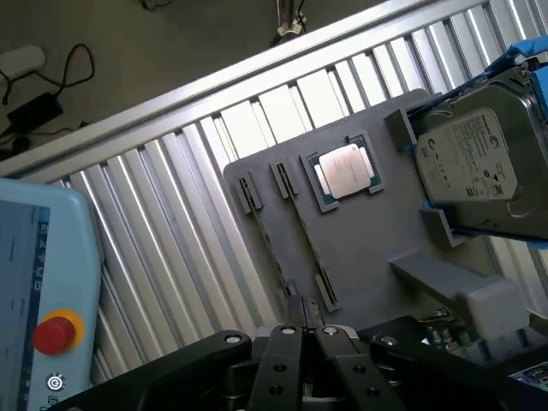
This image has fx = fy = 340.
<question>What depth would a depth sensor at the camera report for the spot at pixel (41, 175)? Reply in plain English.</question>
<answer>That's 337 millimeters.</answer>
<question>Okay, the spot at pixel (421, 213) versus the spot at pixel (79, 61): which one's closer to the camera? Reply in plain English.</question>
<answer>Should be the spot at pixel (421, 213).</answer>
<question>What's the camera's distance to the spot at pixel (71, 247)? Reply in plain English.</question>
<answer>The camera is 302 millimeters from the spot at pixel (71, 247).</answer>
<question>Which one is closer up, the spot at pixel (140, 35) or the spot at pixel (162, 278)? Reply in plain English.</question>
<answer>The spot at pixel (162, 278) is nearer.</answer>
<question>From where this photo was taken, how far away is the spot at pixel (151, 44)? Reply in plain English.</question>
<answer>The camera is 1135 millimeters from the spot at pixel (151, 44).</answer>
<question>Taking depth into account, what's the distance between the spot at pixel (71, 247) and the spot at pixel (151, 44)? Reply in plain English.</question>
<answer>They're about 1050 millimeters apart.</answer>
